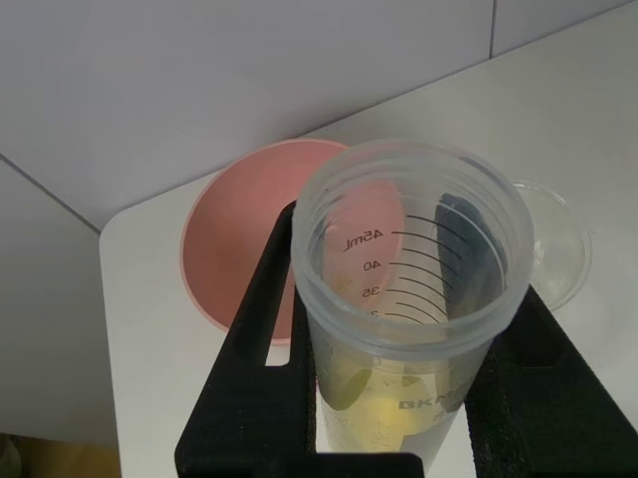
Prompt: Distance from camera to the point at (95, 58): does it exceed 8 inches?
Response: yes

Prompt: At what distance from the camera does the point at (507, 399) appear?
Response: roughly 72 millimeters

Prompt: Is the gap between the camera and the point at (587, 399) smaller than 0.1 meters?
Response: yes

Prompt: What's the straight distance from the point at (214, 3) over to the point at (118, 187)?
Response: roughly 190 millimeters

